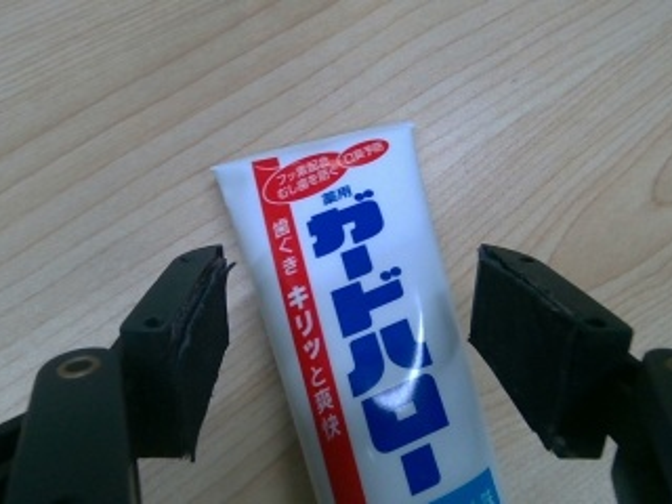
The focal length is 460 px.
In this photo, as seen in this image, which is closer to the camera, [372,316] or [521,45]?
[372,316]

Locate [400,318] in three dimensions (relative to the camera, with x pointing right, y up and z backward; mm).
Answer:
(15, -15, -107)

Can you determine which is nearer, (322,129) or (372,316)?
(372,316)

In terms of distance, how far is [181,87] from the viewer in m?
0.145

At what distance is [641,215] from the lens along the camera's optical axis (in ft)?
0.497

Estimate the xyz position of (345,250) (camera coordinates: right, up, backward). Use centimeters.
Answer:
(0.2, 0.0, -11.4)

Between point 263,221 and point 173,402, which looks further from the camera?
point 263,221

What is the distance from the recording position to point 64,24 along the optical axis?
145mm

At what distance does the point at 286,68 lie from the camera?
15.0 centimetres

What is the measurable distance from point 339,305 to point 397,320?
0.014 metres

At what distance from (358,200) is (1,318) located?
0.107 metres

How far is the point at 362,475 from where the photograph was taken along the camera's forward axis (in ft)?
0.314

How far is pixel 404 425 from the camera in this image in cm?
9.8

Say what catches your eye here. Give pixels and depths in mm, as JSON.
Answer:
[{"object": "white toothpaste tube", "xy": [360, 316], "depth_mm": 108}]

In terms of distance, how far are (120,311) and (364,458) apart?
0.079 metres

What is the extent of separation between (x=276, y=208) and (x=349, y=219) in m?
0.020

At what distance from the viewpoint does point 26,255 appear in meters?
0.127

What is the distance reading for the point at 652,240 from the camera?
15.0 centimetres
